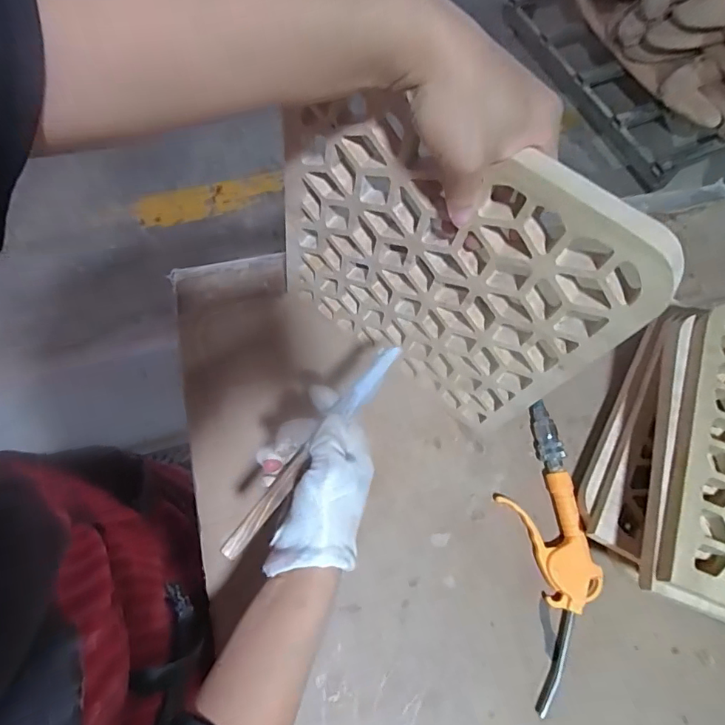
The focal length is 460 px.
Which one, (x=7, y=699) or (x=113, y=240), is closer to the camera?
(x=7, y=699)

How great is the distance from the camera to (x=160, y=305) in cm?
172.0

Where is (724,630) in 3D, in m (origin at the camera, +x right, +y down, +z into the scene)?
(0.363, 0.269, 0.462)

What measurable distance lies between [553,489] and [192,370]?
0.420 metres

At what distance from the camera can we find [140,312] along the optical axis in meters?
1.716

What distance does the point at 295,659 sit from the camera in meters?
0.281

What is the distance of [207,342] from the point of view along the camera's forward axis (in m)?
0.535

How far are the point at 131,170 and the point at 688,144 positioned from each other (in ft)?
7.902

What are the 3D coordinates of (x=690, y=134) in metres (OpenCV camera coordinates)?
(1.447, -1.005, 2.132)

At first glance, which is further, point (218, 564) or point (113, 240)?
point (113, 240)

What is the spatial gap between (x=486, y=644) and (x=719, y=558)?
217mm

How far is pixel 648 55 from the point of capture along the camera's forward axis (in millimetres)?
1978

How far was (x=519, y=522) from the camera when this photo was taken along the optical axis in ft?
1.576

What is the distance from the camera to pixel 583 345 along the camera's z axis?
329 mm

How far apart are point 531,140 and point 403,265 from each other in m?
0.142

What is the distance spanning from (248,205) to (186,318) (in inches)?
54.76

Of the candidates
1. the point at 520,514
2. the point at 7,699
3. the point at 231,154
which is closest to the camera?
the point at 7,699

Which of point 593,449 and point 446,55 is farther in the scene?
point 593,449

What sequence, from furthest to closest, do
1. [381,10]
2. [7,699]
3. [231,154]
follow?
[231,154] → [381,10] → [7,699]

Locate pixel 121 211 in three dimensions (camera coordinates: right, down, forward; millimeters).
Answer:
(-948, -589, 1801)

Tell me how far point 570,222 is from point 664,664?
466 mm

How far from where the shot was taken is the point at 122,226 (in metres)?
1.791

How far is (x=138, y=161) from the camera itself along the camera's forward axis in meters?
1.867
